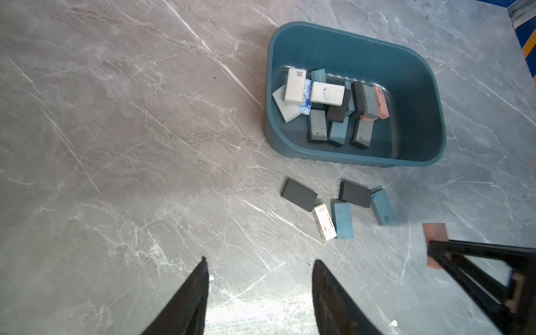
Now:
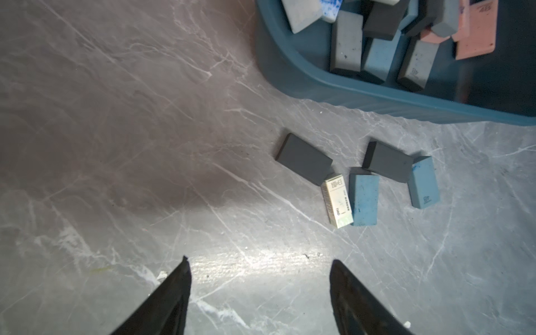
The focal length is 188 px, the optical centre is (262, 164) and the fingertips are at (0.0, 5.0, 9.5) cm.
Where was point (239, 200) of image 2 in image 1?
[260, 224]
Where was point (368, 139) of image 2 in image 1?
[340, 180]
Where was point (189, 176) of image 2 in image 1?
[228, 209]
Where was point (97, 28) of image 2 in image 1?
[180, 128]
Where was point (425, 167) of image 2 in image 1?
[380, 196]
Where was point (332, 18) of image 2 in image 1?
[307, 113]
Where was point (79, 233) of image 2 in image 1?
[162, 248]
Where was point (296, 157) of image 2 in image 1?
[294, 194]
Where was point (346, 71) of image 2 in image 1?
[319, 140]
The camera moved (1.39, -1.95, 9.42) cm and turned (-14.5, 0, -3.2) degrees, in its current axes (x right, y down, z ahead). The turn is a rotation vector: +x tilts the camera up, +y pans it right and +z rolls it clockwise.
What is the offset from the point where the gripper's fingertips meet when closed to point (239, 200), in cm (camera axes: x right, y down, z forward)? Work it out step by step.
Same point in image 1: (260, 224)
Lens distortion: small, but non-square pixels can throw off triangulation
Estimated depth ≈ 15.7 cm
Right of the camera ≈ -1.9 cm
Down from the camera ≈ 2.8 cm
Offset = (right, down, depth) − fingertips = (-1.9, 2.8, 15.7) − (0.0, 5.0, 9.5) = (-1.9, -2.2, 6.2) cm
Is that point where the fingertips would close? no
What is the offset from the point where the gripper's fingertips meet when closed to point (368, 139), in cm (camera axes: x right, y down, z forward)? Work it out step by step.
Same point in image 1: (340, 180)
Lens distortion: small
With the camera's turn undone = (340, 180) rotated by (14.5, 0, 3.2) degrees = (341, 137)
Shift in x = 341 − 368 = -27 px
Pixels from centre = 341 − 262 = 79 px
Depth = (focal length × move right − pixels from centre × move ahead) / shift = (188 × 1.39 − 79 × 9.42) / (-27) = (261.32 − 744.18) / (-27) = -482.86 / (-27) = 17.9 cm
Right of the camera ≈ 10.2 cm
Down from the camera ≈ -2.2 cm
Offset = (right, down, depth) − fingertips = (10.2, -2.2, 17.9) − (0.0, 5.0, 9.5) = (10.2, -7.2, 8.4) cm
Is that point where the fingertips would close? no
